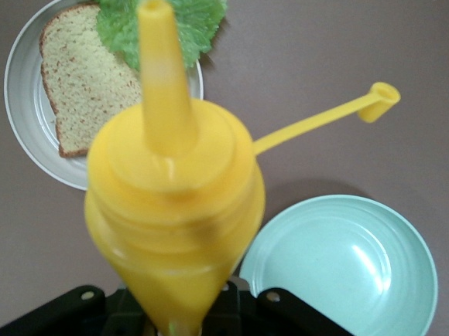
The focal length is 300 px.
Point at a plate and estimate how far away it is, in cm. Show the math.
Pixel: (344, 252)
Endpoints: (264, 228), (437, 297)
Size in pixels = √((437 − 264)² + (297 − 228)²) = 186 px
Physical size ≈ 18.6 cm
Distance = focal length × physical size ÷ size in pixels = 300 × 18.6 ÷ 186 = 30.0 cm
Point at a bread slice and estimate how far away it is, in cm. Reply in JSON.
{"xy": [89, 83], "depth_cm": 29.2}
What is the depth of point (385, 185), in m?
0.316
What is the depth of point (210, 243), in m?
0.078
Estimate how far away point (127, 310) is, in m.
0.102
